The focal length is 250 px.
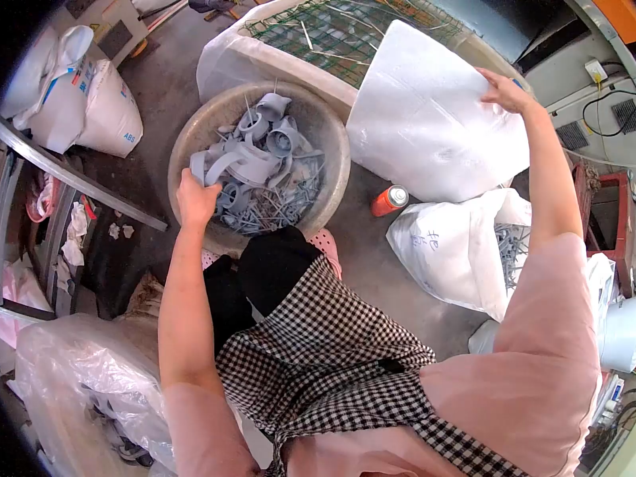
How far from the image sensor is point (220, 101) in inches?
26.31

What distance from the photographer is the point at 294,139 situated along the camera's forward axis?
698mm

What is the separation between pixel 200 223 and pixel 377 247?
2.082 ft

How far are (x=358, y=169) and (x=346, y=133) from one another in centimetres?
18.6

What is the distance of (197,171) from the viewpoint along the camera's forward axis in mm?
379

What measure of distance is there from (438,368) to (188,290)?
1.118ft

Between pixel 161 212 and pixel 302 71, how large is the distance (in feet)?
2.405

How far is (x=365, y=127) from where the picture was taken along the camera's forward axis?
62.6 centimetres

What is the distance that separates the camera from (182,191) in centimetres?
35.0

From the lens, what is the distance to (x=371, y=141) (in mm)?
676

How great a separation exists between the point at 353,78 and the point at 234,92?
386 mm

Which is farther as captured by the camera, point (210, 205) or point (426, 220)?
point (426, 220)

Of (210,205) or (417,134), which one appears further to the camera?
(417,134)

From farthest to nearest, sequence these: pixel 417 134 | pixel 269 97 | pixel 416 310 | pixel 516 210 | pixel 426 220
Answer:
pixel 416 310
pixel 269 97
pixel 426 220
pixel 417 134
pixel 516 210

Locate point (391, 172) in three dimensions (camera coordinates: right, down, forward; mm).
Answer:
(240, -221, 768)

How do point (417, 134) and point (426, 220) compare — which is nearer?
point (417, 134)

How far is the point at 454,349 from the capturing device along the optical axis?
0.845 m

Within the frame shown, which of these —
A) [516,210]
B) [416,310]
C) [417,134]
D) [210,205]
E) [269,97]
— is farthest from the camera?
[416,310]

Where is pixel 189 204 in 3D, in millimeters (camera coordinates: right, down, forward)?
(-201, -54, 341)

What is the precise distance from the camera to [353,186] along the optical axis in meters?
0.835

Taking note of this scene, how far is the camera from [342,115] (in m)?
0.643

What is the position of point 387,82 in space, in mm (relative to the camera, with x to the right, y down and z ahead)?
(141, -348, 444)

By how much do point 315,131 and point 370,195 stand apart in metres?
0.295
